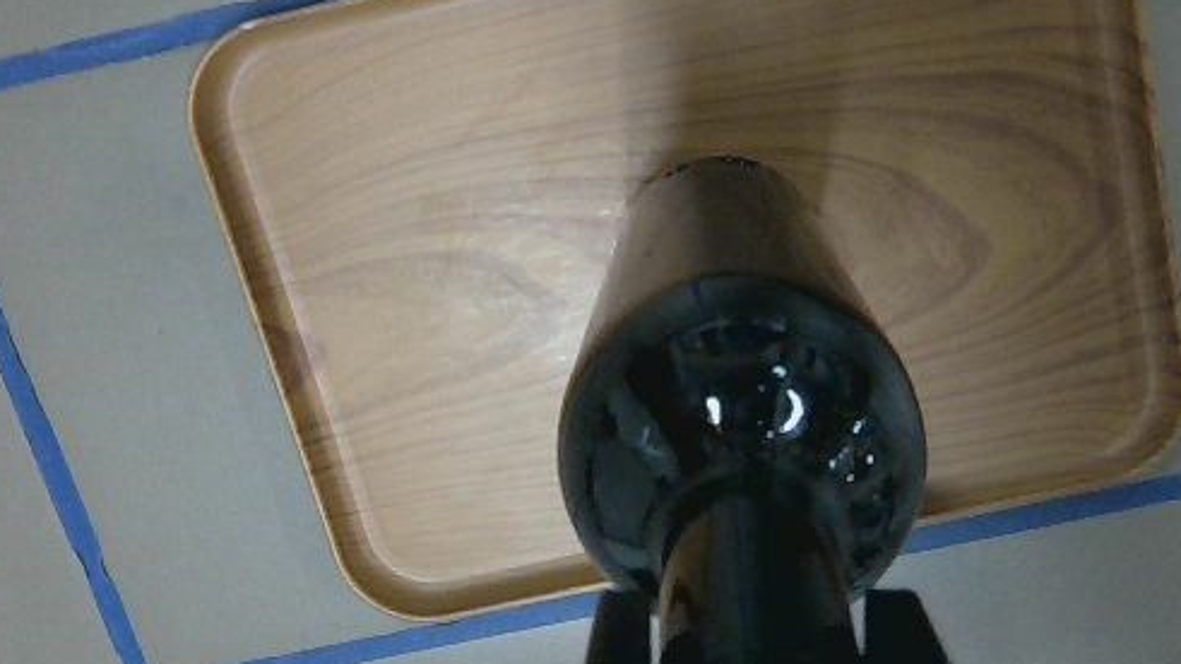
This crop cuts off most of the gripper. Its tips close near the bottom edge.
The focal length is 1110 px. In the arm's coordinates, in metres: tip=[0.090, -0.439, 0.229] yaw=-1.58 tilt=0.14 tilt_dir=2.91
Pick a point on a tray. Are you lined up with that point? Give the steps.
Tray: at (910, 34)
Where the gripper would land: (725, 265)
Error right in the image ≈ 0.060 m
Error up in the image ≈ 0.078 m
Image right, in the arm's axes = (cos(yaw), sin(yaw)) = (cos(-1.58), sin(-1.58)) = (-0.009, -1.000)
Image up, in the arm's axes = (-sin(yaw), cos(yaw)) = (1.000, -0.009)
Move = error right × image right + error up × image up = 0.060 × (-0.009, -1.000) + 0.078 × (1.000, -0.009) = (0.077, -0.061) m
Target = tip + move = (0.090, -0.439) + (0.077, -0.061) = (0.167, -0.500) m
Length of the move = √(0.077² + (-0.061)²) = 0.098 m
Lined up (within 0.02 m)? 0.098 ≥ 0.02, so no
